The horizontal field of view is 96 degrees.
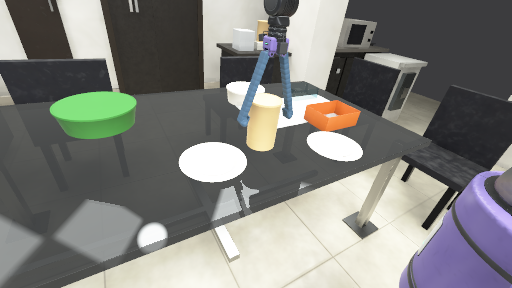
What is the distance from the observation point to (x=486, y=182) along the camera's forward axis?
455 mm

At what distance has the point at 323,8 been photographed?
7.642ft

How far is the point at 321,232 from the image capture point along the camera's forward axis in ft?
5.229

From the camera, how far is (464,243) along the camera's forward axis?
1.396 ft

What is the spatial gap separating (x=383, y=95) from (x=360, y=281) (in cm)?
164.1

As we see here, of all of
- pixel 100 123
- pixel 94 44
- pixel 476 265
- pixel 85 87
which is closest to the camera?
pixel 476 265

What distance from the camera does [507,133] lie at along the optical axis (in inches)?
60.51

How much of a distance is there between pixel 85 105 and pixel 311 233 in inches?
58.20

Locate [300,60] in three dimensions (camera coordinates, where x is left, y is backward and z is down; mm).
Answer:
(-510, -2659, -956)

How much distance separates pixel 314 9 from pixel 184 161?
2219 mm

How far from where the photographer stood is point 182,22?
10.143 ft

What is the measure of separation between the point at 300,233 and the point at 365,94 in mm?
1585

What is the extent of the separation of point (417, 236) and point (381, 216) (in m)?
0.248

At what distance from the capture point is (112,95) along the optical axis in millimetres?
1141

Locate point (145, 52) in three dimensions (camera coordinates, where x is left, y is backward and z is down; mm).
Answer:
(1451, -3048, -1201)

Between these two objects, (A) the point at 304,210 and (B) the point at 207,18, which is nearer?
(A) the point at 304,210

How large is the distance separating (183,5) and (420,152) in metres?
3.123

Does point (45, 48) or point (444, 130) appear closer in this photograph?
point (444, 130)

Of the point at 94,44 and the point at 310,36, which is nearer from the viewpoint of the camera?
the point at 310,36

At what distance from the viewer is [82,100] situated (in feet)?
3.476

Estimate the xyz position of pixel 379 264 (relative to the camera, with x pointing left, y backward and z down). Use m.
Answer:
(-0.762, -1.433, 0.743)

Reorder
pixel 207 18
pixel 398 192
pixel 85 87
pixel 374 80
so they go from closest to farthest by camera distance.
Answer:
pixel 85 87, pixel 398 192, pixel 374 80, pixel 207 18

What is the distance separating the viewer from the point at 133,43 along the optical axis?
2932 millimetres
